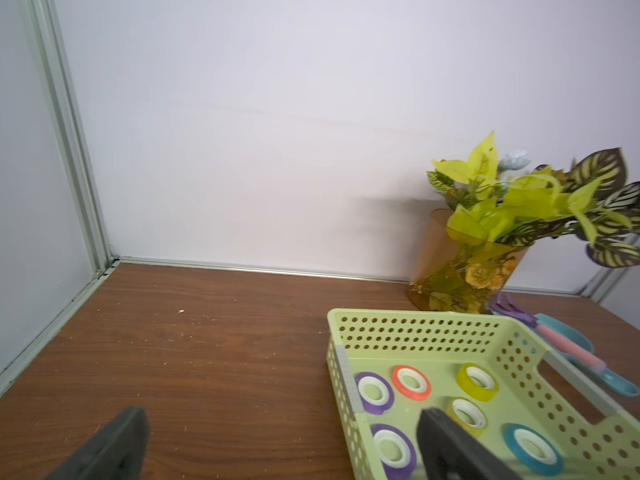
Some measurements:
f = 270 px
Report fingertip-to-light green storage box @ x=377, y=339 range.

~33.9 centimeters

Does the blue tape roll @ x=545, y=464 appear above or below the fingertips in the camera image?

below

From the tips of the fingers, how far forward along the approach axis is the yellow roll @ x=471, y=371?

~22.1 centimeters

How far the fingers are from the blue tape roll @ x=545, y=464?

~39.4 centimeters

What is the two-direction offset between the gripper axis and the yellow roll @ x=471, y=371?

right by 27.8 centimeters; down by 23.4 centimeters

